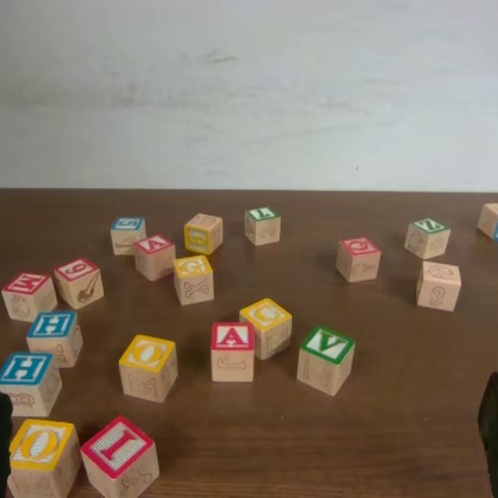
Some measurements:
the yellow-faced cube at (150, 364) side relative to gripper (left/right): Left.
gap fingertips the red-faced cube at (29, 292): 31.9 centimetres.
